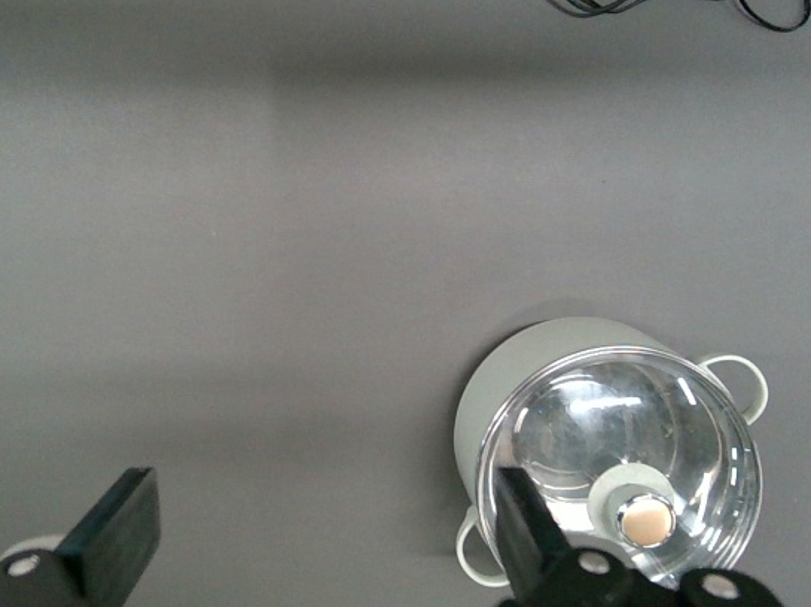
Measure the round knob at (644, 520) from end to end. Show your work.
Real size ≈ 4.1 cm
Edge pixels: (618, 520), (674, 520)
Size in the image = 674 − 618 = 56 px
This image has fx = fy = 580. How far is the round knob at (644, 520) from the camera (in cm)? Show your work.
Distance = focal length × real size / size in the image = 580 × 4.1 / 56 = 42.5 cm
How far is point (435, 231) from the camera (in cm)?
59.4
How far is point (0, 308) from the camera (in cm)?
61.1
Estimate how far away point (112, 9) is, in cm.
57.3
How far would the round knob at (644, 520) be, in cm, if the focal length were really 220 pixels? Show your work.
Distance = focal length × real size / size in the image = 220 × 4.1 / 56 = 16.1 cm
